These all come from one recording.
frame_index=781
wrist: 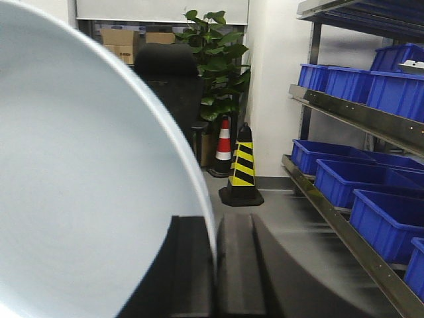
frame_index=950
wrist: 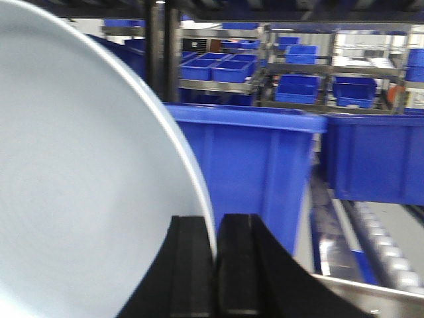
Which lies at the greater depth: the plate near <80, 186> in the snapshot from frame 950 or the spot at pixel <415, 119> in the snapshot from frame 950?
The spot at pixel <415, 119> in the snapshot from frame 950.
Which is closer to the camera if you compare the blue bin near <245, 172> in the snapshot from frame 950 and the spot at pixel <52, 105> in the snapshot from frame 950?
The spot at pixel <52, 105> in the snapshot from frame 950.
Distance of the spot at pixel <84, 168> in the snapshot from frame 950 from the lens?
0.142 m.
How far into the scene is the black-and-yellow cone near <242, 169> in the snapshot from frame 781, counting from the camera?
2.423 m.
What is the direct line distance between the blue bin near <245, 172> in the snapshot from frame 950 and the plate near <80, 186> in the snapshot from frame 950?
0.178 m.
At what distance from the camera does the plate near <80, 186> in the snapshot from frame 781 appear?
0.147 m.
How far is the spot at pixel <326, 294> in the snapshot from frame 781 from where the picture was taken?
0.068 m.
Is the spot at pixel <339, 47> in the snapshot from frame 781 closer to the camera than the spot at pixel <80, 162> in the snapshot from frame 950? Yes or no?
No.
